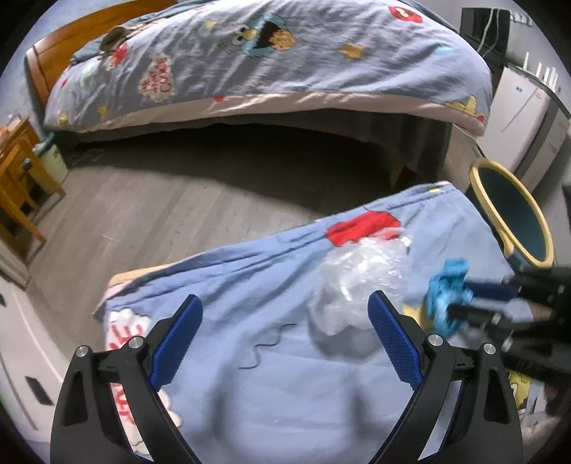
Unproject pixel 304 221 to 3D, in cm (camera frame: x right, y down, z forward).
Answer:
(4.6, -3.5, 52.7)

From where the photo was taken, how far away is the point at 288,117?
0.48 m

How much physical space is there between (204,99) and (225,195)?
0.27 meters

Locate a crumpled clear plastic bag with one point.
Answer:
(360,282)

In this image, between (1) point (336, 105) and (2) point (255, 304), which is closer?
(2) point (255, 304)

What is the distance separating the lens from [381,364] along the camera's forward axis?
6.13 inches

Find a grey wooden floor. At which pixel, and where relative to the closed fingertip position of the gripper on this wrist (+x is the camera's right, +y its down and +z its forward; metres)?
(161, 207), offset (-0.359, -0.116, 0.428)

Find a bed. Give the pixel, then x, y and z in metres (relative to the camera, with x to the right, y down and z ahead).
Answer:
(268, 61), at (-0.037, -0.374, 0.361)

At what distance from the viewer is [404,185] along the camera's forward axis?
1.853 feet

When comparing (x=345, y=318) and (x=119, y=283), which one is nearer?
(x=345, y=318)

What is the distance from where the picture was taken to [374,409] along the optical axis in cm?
13.3

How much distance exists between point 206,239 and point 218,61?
441 millimetres

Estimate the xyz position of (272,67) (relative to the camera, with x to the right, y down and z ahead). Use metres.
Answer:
(-0.028, -0.358, 0.366)

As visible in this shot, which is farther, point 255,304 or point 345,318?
point 255,304

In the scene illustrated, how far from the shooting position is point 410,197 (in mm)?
248

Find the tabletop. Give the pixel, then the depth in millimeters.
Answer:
(286,393), 145 millimeters

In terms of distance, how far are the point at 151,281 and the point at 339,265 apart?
0.567 feet

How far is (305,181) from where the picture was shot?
600 mm

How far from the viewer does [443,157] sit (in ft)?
1.39

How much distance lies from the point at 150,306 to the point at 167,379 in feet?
0.44

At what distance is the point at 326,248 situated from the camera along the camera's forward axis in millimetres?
203
